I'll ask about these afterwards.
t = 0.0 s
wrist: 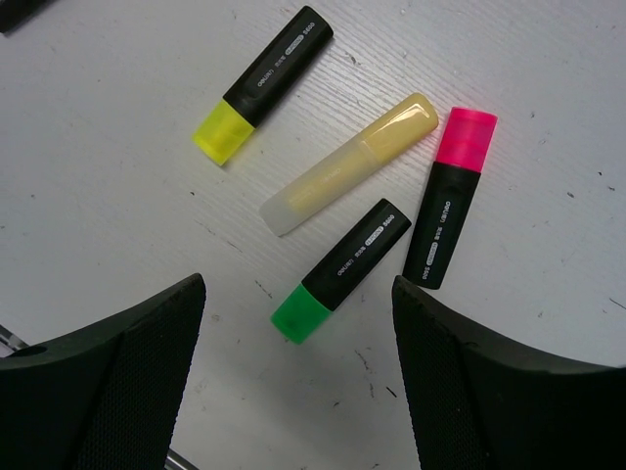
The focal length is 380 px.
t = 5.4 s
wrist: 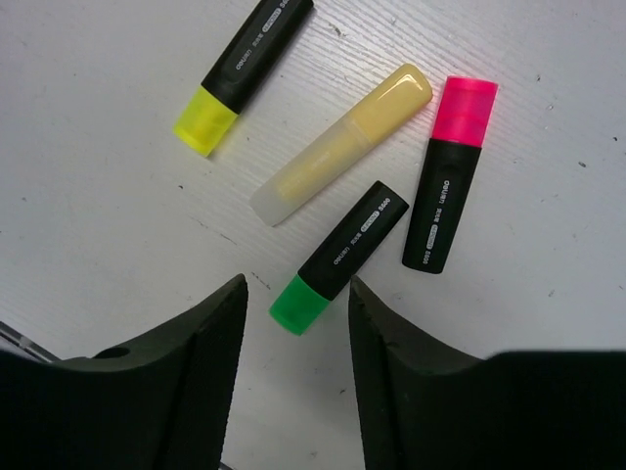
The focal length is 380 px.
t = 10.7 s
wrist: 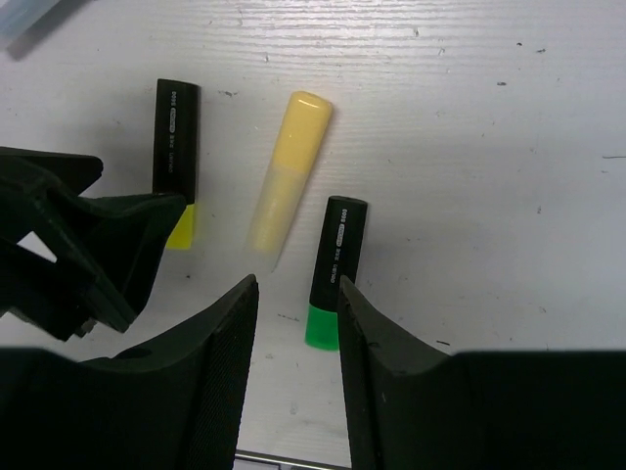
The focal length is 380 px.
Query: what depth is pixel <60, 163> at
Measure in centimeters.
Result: 22.0
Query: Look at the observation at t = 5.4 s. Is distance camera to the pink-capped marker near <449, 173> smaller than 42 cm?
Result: yep
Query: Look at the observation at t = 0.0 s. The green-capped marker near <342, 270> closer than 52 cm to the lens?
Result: yep
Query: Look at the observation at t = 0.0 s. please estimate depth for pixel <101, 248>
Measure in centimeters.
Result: 26.6
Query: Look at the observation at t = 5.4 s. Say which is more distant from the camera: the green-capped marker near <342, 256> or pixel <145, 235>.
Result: pixel <145, 235>
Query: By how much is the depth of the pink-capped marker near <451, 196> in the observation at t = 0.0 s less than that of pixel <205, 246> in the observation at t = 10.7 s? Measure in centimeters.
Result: 5.0
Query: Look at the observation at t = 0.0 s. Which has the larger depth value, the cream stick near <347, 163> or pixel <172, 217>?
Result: pixel <172, 217>
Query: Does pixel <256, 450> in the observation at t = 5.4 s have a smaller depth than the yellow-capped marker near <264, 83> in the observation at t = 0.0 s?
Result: nope
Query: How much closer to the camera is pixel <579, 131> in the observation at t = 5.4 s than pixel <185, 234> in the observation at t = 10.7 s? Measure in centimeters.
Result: 5.1
